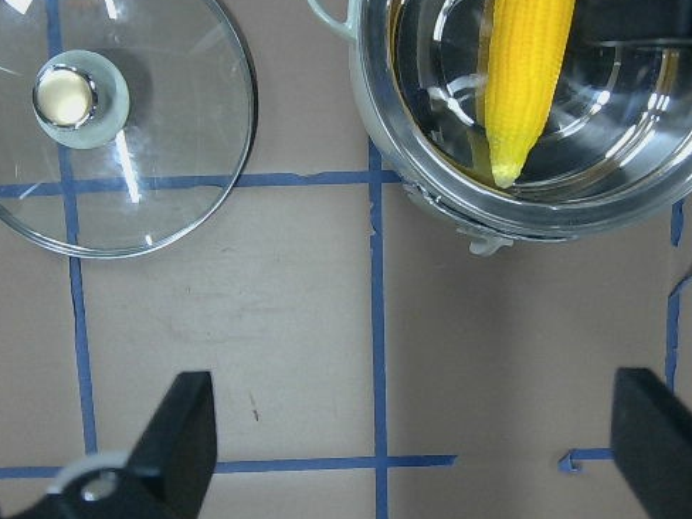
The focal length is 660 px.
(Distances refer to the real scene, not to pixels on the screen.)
> distance from point (84, 450) to point (19, 238)?
18.2 cm
> Estimate how far from the lens point (383, 217) is.
52.3 cm
> Depth reading at point (457, 272)?
53.0 cm
> Report the depth value at point (19, 238).
52.9 cm
> If I'm looking through this camera, how far away is point (56, 321)?
54.2 cm
> Compute the depth of point (376, 495) in camera coordinates.
56.7 cm
